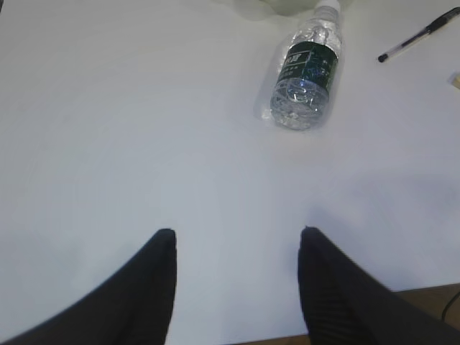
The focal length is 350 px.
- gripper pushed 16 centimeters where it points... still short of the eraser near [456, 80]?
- Yep.
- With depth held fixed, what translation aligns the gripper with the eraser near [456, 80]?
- Centering the claw on the eraser near [456, 80] means moving it 26.6 centimeters to the right and 0.9 centimeters up.
